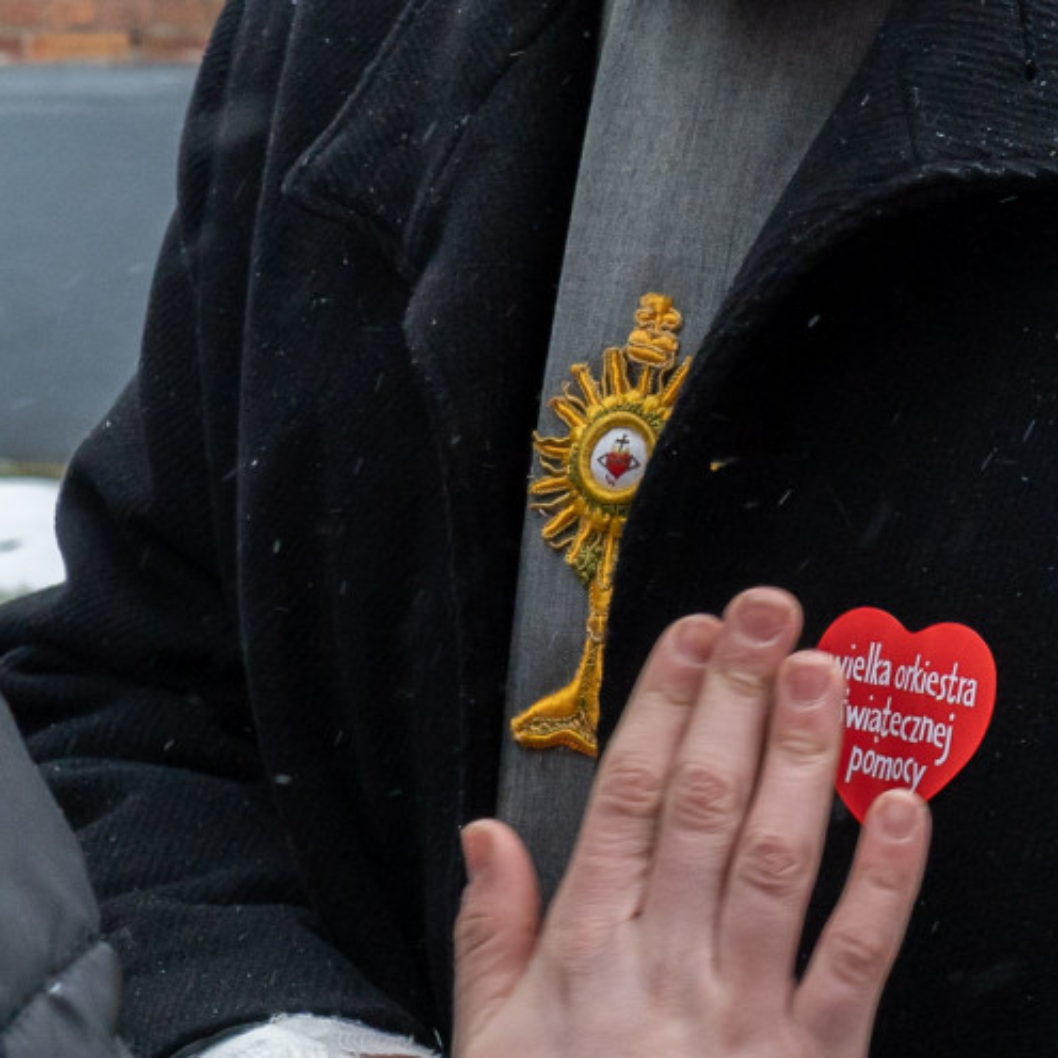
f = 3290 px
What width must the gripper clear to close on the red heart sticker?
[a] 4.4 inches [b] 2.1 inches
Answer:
b
